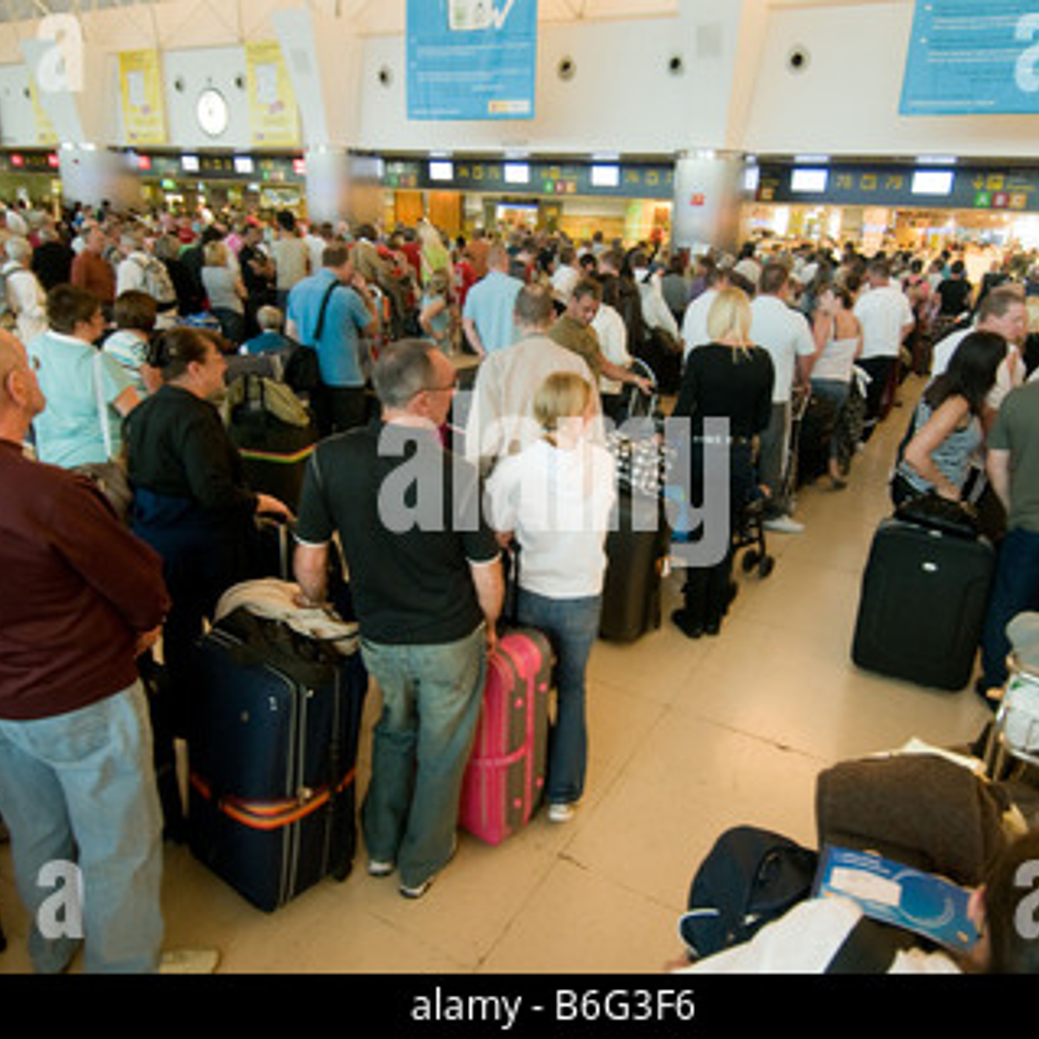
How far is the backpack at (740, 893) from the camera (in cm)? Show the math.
Opposite edges: (681, 941), (814, 850)
Real span: about 30.9 cm
Span in pixels = sqrt((814 - 681)^2 + (941 - 850)^2) = 161 px
Focal length: about 770 px
Depth = focal length * real span / span in pixels = 770 * 30.9 / 161 = 147.8 cm
